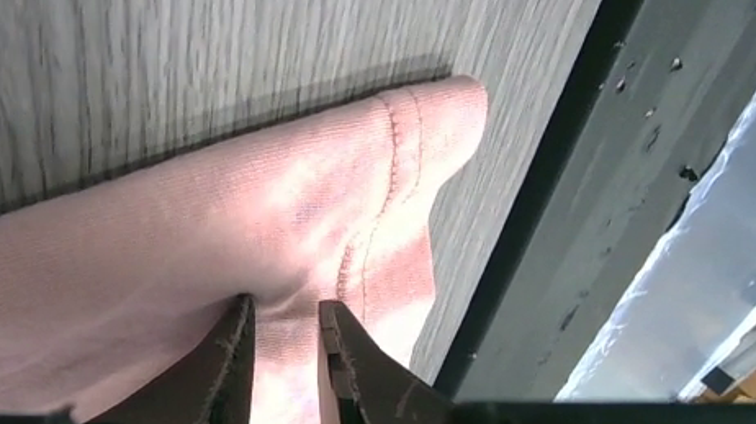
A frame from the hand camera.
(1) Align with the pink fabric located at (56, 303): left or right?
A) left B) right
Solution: A) left
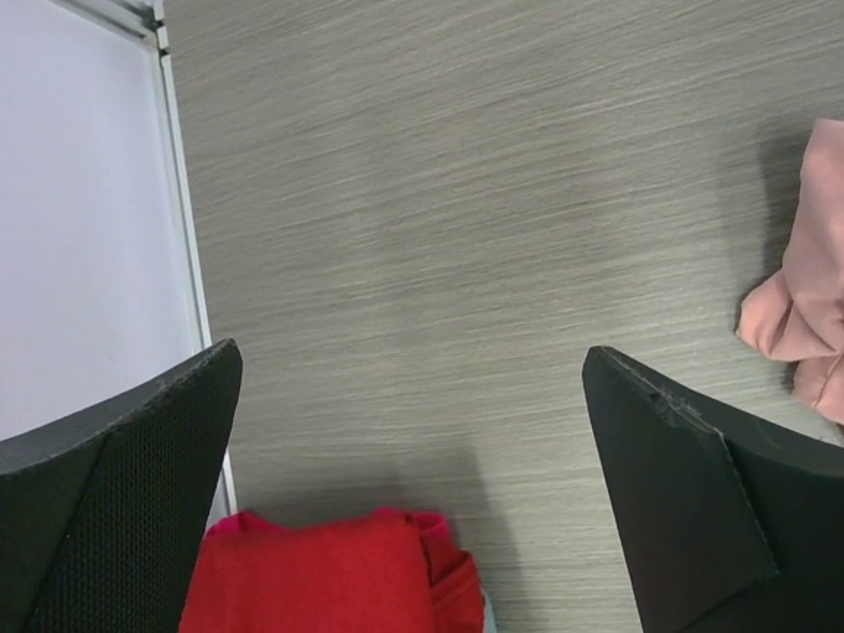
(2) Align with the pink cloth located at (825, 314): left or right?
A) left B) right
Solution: B) right
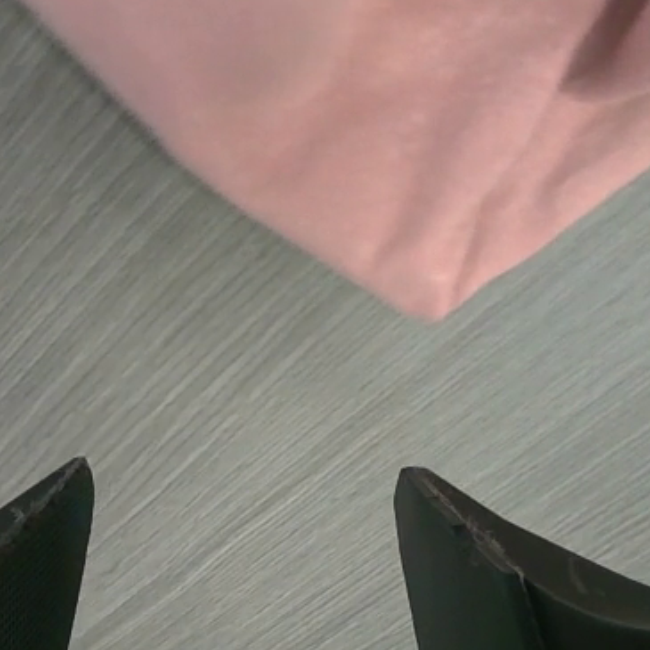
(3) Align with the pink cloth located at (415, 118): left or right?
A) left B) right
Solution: B) right
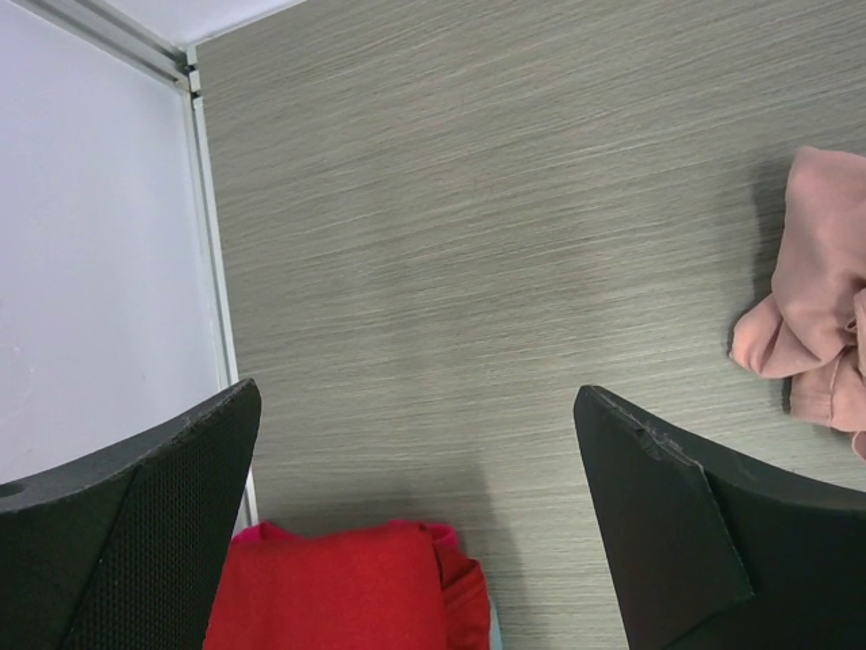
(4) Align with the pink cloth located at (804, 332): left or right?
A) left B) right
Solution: B) right
